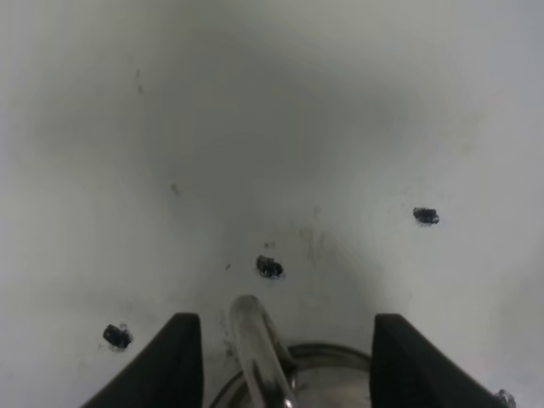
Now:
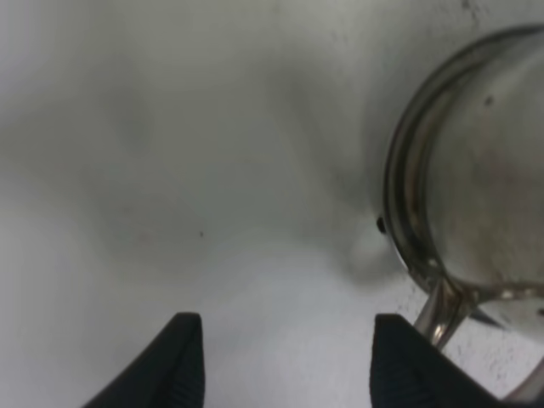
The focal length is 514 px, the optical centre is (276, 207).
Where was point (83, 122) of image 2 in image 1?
out of view
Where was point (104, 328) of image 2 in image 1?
out of view
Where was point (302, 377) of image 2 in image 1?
out of view
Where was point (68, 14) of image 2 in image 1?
out of view
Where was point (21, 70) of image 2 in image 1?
out of view
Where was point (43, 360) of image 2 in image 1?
out of view
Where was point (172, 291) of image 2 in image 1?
out of view
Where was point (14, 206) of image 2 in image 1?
out of view
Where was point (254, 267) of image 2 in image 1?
out of view
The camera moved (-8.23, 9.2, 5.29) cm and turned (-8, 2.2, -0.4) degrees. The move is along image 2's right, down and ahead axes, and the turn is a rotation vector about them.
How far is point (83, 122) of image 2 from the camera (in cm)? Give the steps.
Same point in image 1: out of view, so can't triangulate
Depth ≈ 15.4 cm
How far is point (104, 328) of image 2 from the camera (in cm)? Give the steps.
Same point in image 1: out of view, so can't triangulate
Depth ≈ 16.2 cm
